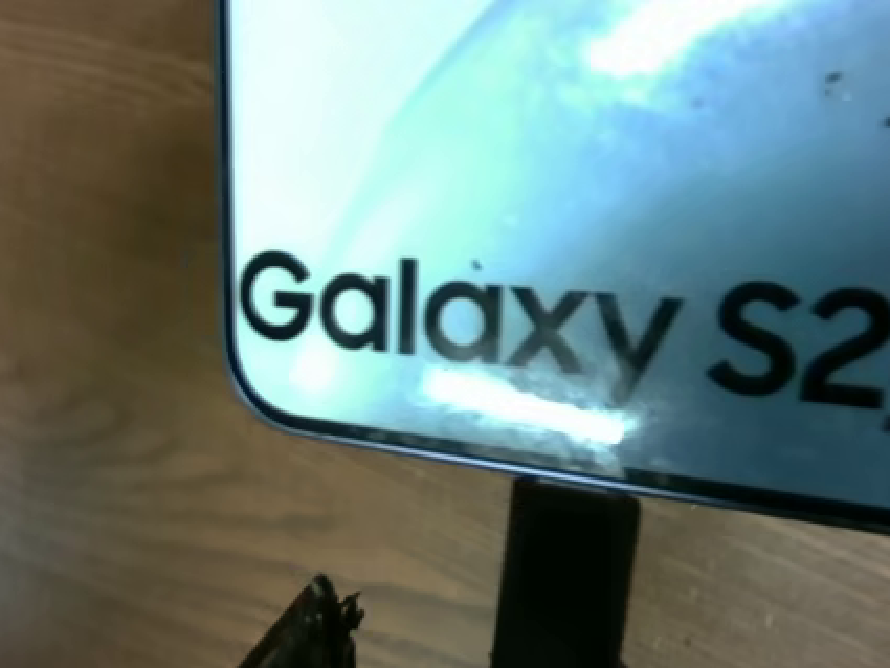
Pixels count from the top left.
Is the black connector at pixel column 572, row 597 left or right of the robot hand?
right

